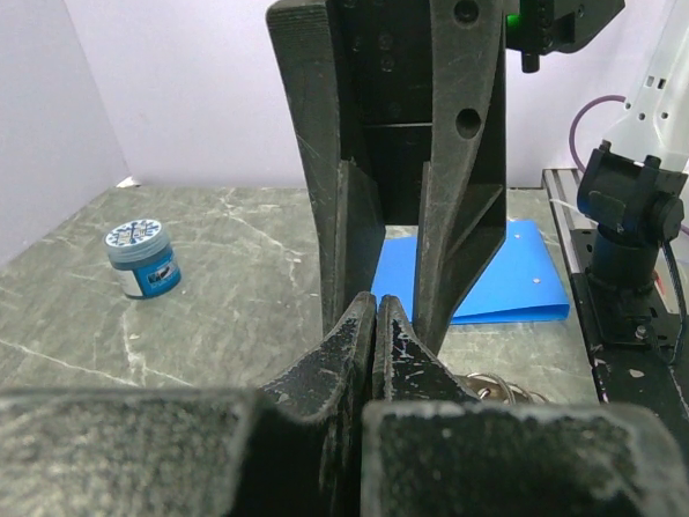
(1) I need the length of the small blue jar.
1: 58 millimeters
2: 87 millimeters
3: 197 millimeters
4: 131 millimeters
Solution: 2
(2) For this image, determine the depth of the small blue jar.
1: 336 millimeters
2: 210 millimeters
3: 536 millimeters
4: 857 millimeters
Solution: 3
